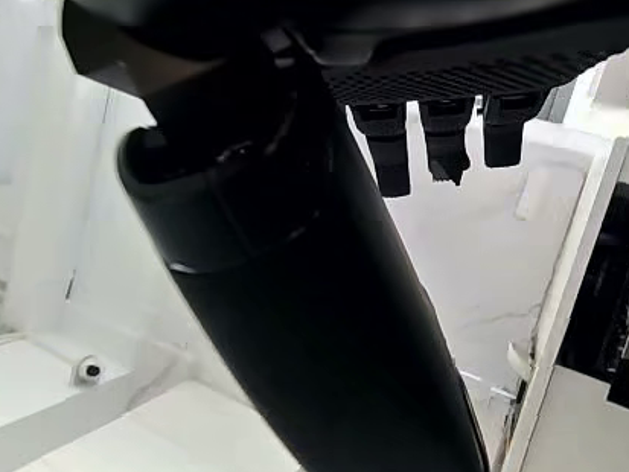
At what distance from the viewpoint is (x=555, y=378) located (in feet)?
4.411

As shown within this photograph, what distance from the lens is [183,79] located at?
6.4cm

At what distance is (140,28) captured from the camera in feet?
0.200

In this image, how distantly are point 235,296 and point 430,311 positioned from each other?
0.128 ft

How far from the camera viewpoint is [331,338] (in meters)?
0.081

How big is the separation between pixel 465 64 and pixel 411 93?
0.064 feet

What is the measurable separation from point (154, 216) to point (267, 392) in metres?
0.037

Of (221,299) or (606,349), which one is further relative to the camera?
(606,349)

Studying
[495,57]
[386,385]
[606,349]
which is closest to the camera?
[495,57]

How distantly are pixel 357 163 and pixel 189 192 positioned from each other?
0.026 m

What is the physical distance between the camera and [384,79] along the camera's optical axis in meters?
0.079

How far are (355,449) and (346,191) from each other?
5.1cm

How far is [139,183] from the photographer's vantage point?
71mm

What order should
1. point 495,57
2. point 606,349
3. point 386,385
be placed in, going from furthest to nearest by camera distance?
point 606,349, point 386,385, point 495,57

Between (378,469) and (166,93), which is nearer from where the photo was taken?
(166,93)

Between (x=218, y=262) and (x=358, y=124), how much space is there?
78 mm

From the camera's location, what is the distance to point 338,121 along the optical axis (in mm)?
71

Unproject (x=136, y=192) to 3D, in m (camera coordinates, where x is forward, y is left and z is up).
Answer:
(0.072, 0.025, 0.006)

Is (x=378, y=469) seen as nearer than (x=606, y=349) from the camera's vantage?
Yes

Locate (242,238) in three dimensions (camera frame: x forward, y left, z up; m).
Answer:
(0.071, 0.010, 0.000)

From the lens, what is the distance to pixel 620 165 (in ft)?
3.949

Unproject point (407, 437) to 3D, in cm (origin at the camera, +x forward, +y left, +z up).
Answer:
(9.1, -1.8, -3.9)

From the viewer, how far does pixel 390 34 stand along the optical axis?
0.059m
